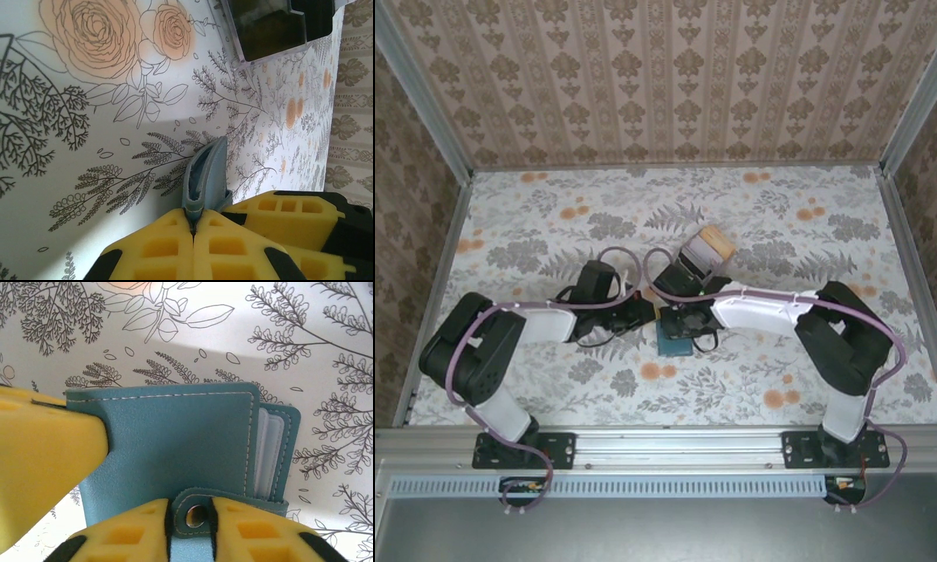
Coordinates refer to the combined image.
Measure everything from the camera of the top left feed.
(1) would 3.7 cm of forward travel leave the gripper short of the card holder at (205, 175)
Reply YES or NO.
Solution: NO
